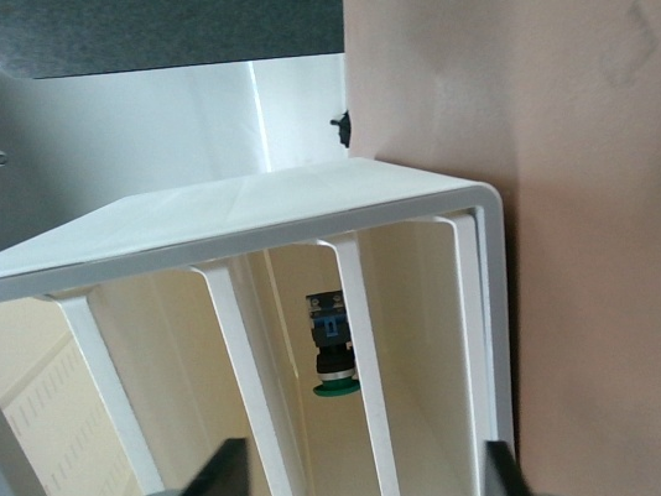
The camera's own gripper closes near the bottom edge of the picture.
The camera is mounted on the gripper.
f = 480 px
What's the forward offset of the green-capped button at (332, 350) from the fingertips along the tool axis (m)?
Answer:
0.189 meters.
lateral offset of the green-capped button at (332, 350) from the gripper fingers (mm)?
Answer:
36 millimeters left.
